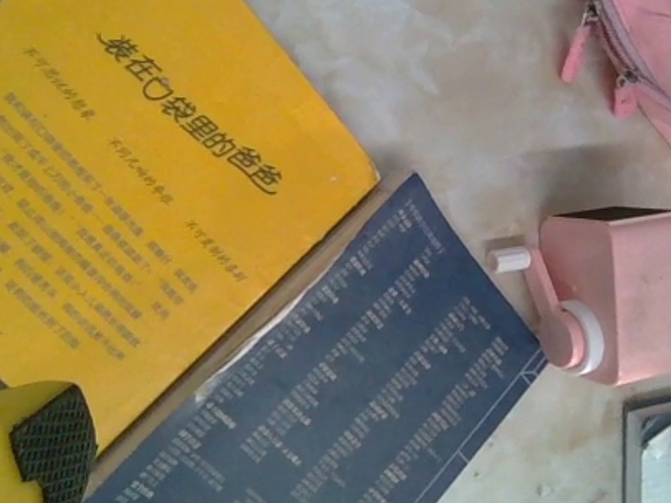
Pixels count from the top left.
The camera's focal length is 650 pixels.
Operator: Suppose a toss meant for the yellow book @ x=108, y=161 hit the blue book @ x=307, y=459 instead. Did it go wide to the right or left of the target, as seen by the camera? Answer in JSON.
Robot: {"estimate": "right"}
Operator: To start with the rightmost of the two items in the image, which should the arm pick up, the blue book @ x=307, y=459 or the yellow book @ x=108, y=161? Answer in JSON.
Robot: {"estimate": "the blue book"}
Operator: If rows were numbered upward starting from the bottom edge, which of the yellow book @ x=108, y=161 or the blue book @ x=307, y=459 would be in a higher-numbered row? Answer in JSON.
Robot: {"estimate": "the yellow book"}
